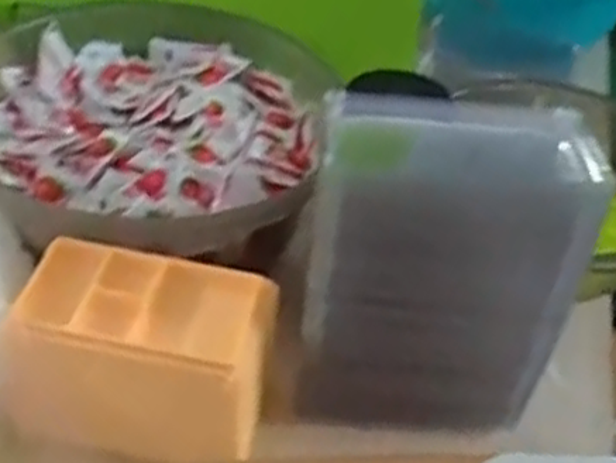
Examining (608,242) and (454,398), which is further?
(608,242)

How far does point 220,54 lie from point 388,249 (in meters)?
0.349

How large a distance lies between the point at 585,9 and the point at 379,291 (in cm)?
53.5

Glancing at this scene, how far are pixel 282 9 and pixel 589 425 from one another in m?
0.497

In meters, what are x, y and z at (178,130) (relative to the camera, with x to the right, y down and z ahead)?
(-0.104, -0.081, 0.691)

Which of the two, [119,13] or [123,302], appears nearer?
[123,302]

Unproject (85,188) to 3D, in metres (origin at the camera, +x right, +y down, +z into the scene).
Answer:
(-0.159, -0.031, 0.615)

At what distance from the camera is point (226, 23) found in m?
0.742

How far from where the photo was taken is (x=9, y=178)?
0.616m

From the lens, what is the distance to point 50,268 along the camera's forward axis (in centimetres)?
49.1

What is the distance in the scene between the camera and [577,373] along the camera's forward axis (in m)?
0.598

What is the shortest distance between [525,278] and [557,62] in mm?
482

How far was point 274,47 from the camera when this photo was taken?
73.0cm

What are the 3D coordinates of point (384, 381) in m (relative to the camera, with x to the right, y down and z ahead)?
(0.045, 0.089, 0.517)

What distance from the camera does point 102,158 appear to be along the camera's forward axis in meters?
0.641

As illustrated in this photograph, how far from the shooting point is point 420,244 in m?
0.438

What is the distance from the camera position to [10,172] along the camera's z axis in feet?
2.025

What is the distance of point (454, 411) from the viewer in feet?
1.749

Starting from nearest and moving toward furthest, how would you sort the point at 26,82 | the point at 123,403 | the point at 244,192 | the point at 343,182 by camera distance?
the point at 343,182, the point at 123,403, the point at 244,192, the point at 26,82

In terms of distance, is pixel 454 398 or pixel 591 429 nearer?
pixel 454 398

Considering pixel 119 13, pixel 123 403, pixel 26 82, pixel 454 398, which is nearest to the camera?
pixel 123 403

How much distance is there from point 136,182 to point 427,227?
26.0cm

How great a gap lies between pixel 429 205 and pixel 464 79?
415 mm
